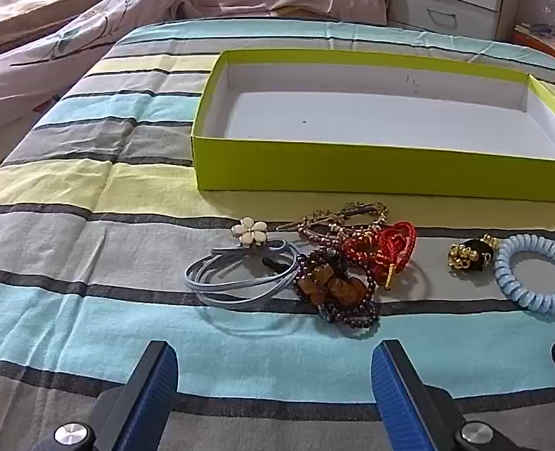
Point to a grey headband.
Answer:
(241,280)

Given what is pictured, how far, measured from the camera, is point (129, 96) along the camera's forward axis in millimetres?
336

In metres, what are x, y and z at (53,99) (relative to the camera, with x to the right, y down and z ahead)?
(-0.387, -0.220, 0.650)

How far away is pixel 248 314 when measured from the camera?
183 millimetres

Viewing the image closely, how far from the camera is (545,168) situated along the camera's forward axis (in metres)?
0.23

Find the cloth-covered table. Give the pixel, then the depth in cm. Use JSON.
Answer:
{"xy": [73, 322], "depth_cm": 17.5}

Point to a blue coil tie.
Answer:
(505,273)

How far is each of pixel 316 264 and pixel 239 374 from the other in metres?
0.06

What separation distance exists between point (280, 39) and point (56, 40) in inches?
16.47

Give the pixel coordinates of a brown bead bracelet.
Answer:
(339,287)

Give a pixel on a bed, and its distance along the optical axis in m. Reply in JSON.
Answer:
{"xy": [17, 49], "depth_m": 0.594}

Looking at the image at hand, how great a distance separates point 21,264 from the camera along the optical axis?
7.74 inches

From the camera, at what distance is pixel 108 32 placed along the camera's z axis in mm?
656

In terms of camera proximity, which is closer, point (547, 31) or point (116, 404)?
point (116, 404)

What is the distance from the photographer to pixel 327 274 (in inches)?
6.95

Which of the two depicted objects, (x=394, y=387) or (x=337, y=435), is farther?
(x=337, y=435)

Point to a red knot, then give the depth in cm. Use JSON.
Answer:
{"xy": [384, 245], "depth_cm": 19.2}

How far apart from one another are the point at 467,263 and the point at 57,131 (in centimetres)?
29.7

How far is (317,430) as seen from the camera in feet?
0.47

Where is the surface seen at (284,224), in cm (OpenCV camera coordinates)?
(0.4, 0.0, 22.7)

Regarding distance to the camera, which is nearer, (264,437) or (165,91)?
(264,437)

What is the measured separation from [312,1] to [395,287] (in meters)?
1.07

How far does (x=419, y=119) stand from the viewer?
12.25 inches
